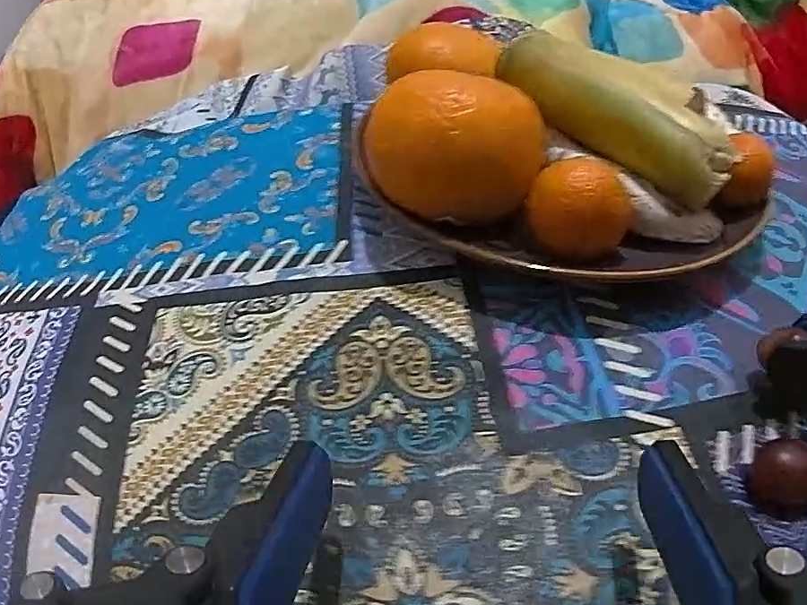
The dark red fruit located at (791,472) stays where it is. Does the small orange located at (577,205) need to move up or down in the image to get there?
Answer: Down.
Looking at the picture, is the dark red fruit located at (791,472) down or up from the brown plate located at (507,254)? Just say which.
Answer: Down.
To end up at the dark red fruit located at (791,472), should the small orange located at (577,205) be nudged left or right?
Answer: Right.
